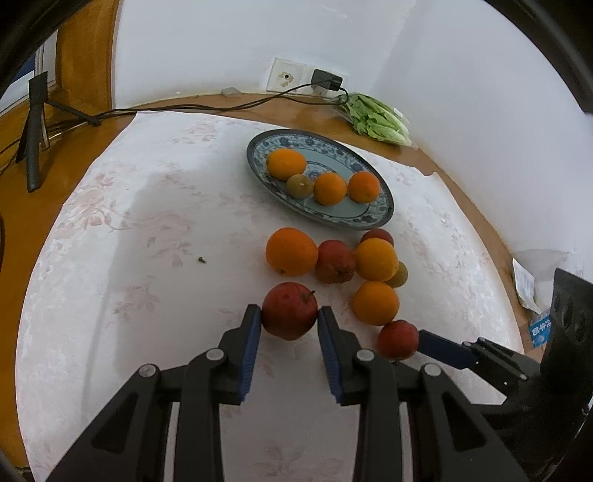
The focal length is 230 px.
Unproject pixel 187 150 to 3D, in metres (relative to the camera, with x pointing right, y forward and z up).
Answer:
(-0.110, 0.215, 0.113)

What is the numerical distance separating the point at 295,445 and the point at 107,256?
0.568ft

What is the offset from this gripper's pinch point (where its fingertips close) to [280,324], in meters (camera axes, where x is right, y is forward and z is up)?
(-0.003, -0.019, -0.001)

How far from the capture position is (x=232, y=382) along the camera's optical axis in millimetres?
69

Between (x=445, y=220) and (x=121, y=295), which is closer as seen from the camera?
(x=121, y=295)

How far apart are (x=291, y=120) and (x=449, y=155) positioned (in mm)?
503

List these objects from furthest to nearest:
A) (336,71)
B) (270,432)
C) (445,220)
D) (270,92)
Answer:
(336,71), (270,92), (445,220), (270,432)

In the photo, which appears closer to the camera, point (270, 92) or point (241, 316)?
point (241, 316)

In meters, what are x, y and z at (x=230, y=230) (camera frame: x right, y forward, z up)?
(-0.044, 0.171, 0.017)

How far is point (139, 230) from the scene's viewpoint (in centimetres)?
14.5

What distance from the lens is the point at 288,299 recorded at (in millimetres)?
113

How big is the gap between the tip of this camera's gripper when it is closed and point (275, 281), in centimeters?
3.2

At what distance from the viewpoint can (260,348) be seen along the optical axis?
0.128 meters

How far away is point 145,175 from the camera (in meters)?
0.176

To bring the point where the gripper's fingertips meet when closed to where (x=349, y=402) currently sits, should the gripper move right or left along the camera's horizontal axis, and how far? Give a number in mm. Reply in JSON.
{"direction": "right", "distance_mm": 22}

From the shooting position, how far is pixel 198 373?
66mm

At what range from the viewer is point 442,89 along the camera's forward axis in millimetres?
417

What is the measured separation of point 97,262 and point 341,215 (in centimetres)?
21.5

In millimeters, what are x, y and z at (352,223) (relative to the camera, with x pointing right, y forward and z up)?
(61, 207, 28)

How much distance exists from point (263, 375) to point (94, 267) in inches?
5.30

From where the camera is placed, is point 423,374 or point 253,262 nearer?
point 423,374

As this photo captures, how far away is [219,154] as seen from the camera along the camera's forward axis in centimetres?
22.6

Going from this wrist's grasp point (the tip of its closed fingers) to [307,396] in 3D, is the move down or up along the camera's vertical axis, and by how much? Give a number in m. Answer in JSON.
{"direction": "down", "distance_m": 0.052}

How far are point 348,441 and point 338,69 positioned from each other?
2.369 feet

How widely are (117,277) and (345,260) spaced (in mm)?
158

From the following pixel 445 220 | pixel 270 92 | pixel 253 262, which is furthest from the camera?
pixel 270 92

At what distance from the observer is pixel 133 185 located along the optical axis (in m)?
0.166
